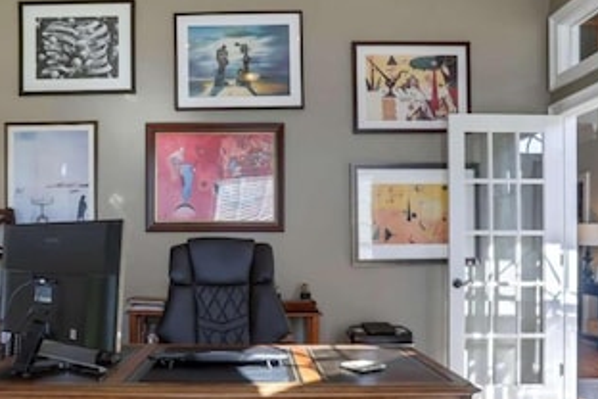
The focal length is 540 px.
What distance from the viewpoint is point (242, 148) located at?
12.0 feet

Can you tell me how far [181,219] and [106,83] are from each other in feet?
3.42

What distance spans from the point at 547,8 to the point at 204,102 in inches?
95.9

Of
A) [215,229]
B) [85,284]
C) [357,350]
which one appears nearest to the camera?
[85,284]

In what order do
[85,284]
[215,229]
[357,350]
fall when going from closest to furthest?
[85,284], [357,350], [215,229]

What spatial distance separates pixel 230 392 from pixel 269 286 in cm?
120

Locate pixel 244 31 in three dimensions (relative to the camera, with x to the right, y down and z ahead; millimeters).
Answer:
(-384, -1108, 3734)

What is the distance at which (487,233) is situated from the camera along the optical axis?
3.69m

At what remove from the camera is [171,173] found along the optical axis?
360 centimetres

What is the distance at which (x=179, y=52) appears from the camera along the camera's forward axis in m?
3.68

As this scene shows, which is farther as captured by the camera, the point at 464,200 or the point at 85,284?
the point at 464,200

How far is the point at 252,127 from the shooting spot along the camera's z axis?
12.1 ft

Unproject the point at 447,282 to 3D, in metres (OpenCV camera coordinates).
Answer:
(0.99, 0.58, 3.73)

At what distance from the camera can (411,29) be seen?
12.7 feet

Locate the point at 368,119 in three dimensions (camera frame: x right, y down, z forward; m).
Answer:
(0.45, -0.52, 3.78)

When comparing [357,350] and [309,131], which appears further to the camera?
[309,131]

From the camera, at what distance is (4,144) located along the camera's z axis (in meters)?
3.54

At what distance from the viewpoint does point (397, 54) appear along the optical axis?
12.6 ft

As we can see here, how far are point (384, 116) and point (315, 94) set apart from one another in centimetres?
49

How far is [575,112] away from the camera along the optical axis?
3.77 meters

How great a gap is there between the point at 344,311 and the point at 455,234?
88 cm

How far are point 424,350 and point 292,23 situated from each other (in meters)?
2.38
